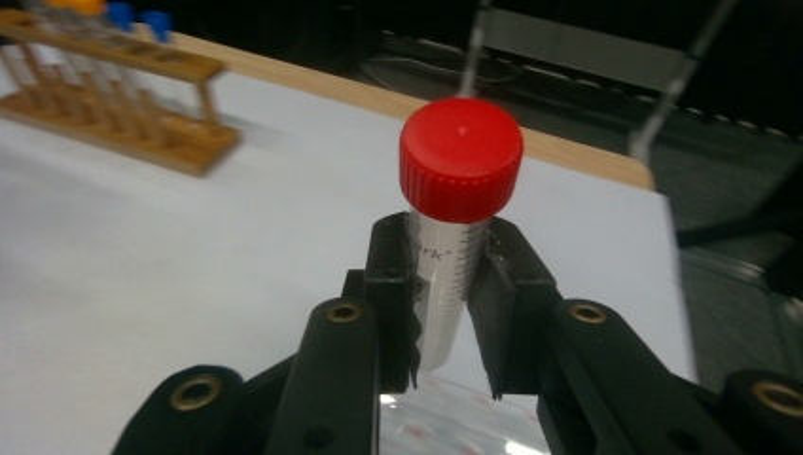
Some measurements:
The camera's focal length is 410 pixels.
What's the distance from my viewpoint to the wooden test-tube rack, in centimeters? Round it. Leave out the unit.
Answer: 38
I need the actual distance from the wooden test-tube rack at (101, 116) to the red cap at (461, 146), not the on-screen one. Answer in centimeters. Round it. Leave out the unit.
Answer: 44
